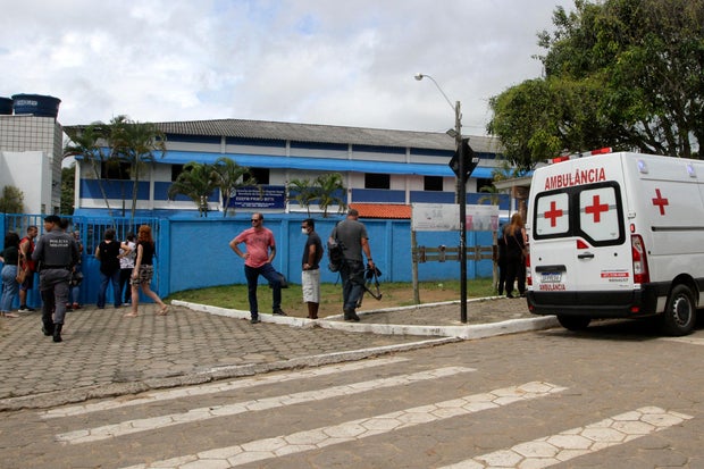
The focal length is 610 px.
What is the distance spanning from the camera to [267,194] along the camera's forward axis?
3416 centimetres

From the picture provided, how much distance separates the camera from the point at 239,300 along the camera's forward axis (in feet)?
42.3

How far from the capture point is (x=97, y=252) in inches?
477

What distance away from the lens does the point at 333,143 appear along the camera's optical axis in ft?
119

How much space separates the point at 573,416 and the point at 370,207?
31.6 metres

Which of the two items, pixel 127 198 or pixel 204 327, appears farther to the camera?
pixel 127 198

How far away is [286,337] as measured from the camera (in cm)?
841

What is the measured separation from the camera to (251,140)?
35.1 metres

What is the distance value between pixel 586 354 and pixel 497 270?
7101 millimetres

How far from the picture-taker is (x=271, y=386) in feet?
18.9

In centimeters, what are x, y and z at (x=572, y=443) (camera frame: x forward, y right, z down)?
(388, 141, 134)

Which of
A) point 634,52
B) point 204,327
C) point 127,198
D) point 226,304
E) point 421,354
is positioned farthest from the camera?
point 127,198

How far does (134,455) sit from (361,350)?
150 inches

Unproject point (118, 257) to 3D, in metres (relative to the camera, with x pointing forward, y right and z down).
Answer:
(12.11, -4.66, 0.45)

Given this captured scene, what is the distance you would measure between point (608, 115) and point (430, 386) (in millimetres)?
12037

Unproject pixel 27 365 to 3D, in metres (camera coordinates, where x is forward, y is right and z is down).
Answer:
(6.81, -3.64, 1.47)

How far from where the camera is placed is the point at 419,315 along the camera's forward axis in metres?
9.93

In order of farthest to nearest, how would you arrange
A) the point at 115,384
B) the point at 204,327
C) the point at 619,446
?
the point at 204,327, the point at 115,384, the point at 619,446

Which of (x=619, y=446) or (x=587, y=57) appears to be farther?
(x=587, y=57)

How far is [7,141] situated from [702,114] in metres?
27.1

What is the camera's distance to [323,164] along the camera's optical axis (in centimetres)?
3497

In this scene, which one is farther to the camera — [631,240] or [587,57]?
[587,57]

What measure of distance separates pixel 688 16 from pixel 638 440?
1386 centimetres
